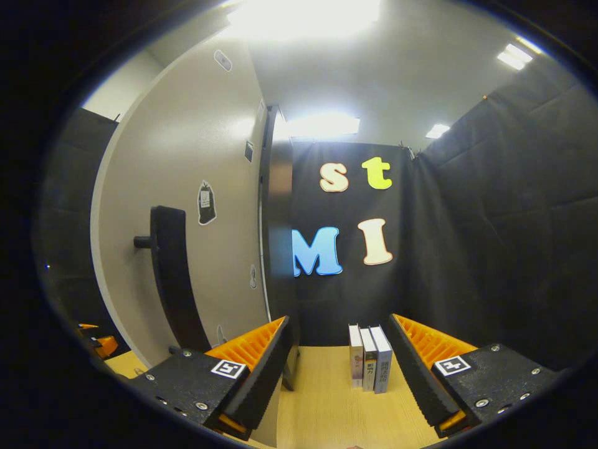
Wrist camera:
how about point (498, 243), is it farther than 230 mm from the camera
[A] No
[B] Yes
[B] Yes
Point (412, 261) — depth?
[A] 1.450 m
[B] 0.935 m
[B] 0.935 m
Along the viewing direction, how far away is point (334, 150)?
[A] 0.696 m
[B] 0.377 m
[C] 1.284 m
[C] 1.284 m
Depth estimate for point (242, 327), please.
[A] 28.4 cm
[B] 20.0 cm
[A] 28.4 cm
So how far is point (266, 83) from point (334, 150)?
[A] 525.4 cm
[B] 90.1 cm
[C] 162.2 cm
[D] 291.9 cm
[C] 162.2 cm
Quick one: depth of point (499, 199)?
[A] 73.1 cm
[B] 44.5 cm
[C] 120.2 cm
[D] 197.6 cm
[B] 44.5 cm
